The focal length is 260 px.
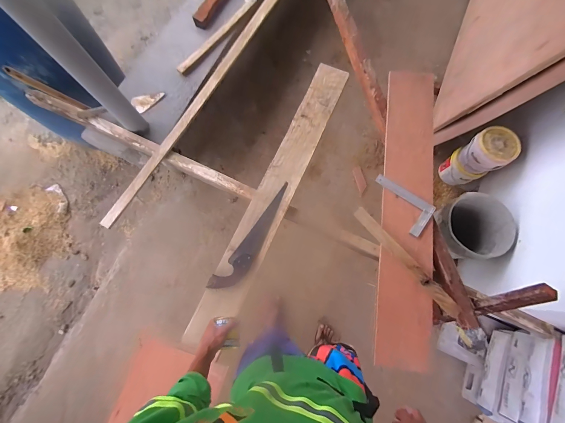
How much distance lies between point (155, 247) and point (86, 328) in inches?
21.21

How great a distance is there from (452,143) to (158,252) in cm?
183.5

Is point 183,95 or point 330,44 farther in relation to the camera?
point 330,44

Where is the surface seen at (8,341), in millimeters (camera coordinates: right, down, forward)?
(-1396, 663, 1315)

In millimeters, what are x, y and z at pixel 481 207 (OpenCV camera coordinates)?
(968, -17, 1257)

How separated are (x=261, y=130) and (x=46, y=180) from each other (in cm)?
137.3

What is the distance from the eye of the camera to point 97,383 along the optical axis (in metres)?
1.40

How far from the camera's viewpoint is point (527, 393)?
3.269 feet

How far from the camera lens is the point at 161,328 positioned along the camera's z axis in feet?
4.88

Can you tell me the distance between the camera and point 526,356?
1.07m

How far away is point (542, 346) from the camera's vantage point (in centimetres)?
101.8

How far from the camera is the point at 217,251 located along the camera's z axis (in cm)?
150.6

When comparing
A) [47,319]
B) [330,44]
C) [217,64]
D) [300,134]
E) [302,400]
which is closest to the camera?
[302,400]

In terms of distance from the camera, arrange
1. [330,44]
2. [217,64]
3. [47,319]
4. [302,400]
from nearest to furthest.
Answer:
[302,400], [217,64], [47,319], [330,44]

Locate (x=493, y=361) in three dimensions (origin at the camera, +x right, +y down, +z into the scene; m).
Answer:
(0.995, 0.708, 1.214)

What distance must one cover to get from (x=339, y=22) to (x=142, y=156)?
1.19 m

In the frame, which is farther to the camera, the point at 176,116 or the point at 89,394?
the point at 89,394

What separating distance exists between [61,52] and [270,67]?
1196 millimetres

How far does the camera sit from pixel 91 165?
169.7cm

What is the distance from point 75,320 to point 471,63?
266.7 centimetres

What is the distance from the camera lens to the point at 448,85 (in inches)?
64.13

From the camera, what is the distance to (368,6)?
203.1 centimetres

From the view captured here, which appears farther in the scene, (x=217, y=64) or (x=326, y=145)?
(x=326, y=145)
